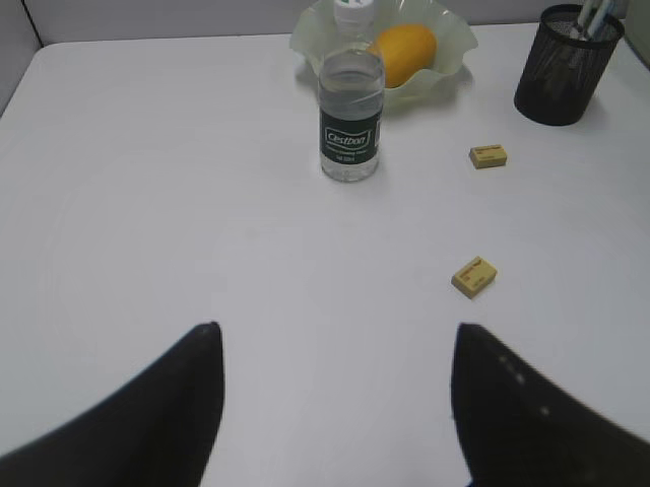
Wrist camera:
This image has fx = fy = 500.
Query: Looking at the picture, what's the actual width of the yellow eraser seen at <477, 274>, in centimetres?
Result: Best guess: 2.1 cm.
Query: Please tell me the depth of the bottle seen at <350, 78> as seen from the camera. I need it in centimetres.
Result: 40.6 cm, roughly.
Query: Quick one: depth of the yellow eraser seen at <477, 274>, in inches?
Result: 15.5 in, roughly.
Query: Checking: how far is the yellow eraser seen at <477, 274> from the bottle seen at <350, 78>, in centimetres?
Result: My estimate is 18.7 cm.
